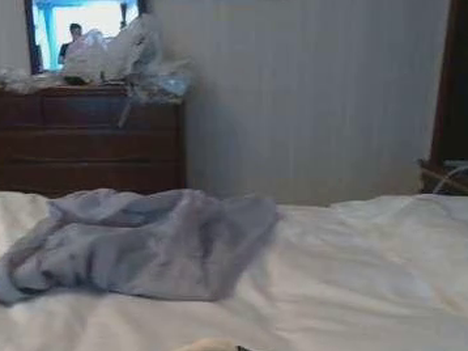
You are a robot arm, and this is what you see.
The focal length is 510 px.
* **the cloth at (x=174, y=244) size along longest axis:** 48.9 centimeters
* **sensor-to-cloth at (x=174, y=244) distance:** 89.2 centimeters
